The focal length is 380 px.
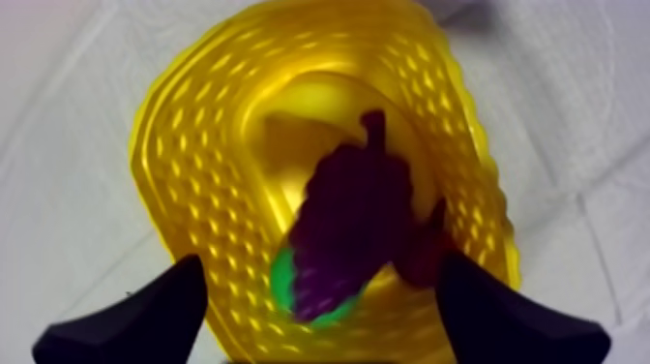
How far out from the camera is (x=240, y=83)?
0.755 ft

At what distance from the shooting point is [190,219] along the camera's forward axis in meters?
0.21

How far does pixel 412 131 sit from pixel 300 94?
81mm

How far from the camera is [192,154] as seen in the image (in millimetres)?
220

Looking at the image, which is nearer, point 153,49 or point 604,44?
point 604,44

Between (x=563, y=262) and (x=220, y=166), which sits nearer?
(x=220, y=166)

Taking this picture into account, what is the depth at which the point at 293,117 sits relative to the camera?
261mm

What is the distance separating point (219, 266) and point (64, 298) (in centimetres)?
32.5

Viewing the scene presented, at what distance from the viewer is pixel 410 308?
0.24 meters

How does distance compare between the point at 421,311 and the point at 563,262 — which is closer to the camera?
the point at 421,311

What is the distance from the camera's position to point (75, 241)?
343 mm

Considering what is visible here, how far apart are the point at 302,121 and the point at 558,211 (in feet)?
0.70

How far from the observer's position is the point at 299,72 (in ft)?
0.82

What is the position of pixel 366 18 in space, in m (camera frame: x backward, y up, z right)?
(-0.186, 0.088, 0.016)

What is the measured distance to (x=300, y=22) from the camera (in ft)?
0.62

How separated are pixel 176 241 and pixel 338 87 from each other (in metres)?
0.14

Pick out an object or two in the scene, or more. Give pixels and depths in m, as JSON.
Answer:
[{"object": "yellow basket", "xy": [193, 165], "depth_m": 0.221}]

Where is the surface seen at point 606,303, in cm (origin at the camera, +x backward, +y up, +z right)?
(-27.3, -11.2, 25.4)
